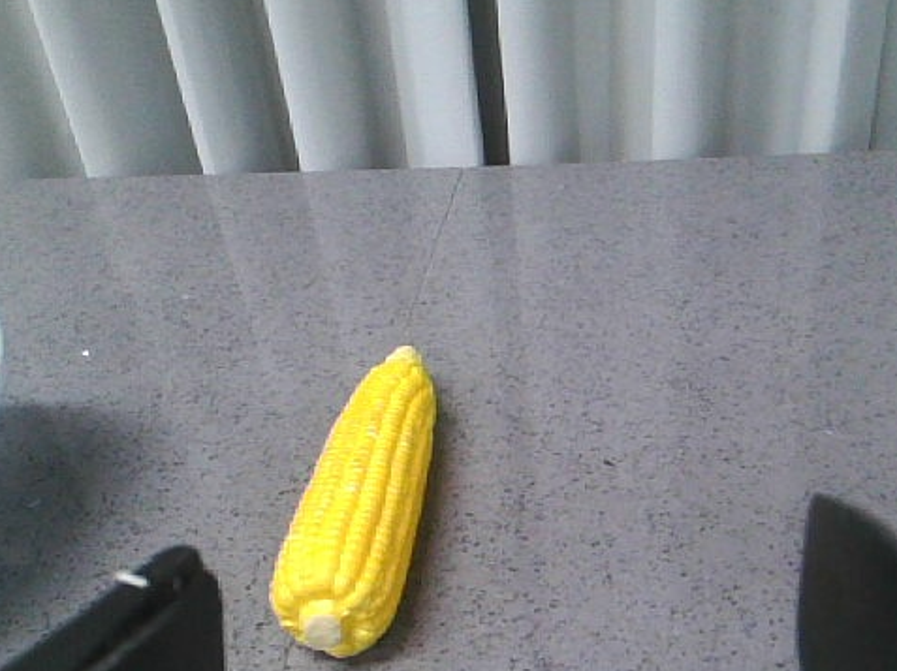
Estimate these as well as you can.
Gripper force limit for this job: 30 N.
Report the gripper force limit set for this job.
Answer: The gripper force limit is 30 N.
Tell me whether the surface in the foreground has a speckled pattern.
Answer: Yes, it does.
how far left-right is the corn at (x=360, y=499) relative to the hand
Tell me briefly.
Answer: About 5.9 cm left.
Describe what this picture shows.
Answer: A yellow ear of corn lies on a grey surface in front of pale vertical folds, with dark gripper parts at the lower edges.
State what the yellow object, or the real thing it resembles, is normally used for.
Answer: Eating as food
